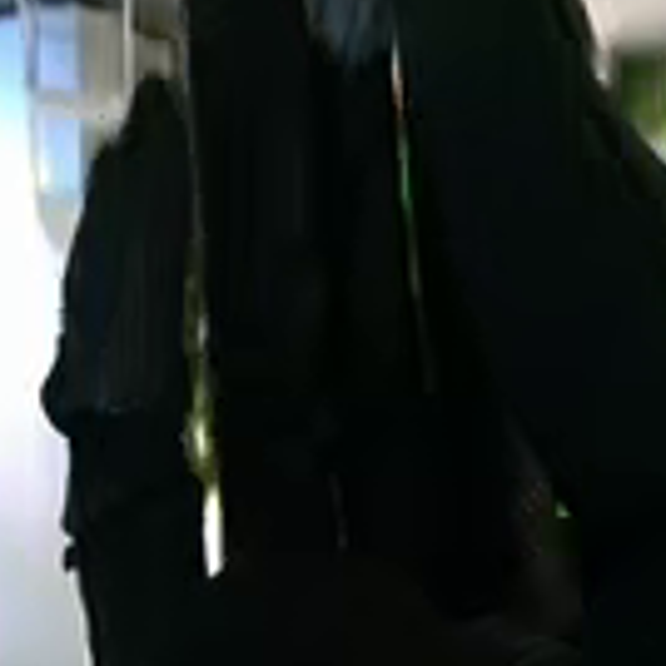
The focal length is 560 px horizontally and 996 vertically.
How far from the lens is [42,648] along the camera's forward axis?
278.7 cm

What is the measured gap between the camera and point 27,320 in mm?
2739

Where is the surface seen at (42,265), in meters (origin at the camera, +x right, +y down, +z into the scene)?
(-1.388, -0.182, 2.709)

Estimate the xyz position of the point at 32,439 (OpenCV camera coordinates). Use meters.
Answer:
(-1.453, 0.290, 2.752)

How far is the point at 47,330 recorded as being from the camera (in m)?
2.712

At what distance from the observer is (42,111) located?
2.636 metres

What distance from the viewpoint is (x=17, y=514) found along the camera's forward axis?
2.792 m

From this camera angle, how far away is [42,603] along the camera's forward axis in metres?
2.776

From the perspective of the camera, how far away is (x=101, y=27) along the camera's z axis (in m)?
2.674

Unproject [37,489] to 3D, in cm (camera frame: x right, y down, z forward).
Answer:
(-143.1, 42.6, 275.6)

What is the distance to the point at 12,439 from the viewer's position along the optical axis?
2.784 metres

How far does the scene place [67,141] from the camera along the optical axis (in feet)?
8.733

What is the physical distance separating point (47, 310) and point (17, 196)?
352 mm
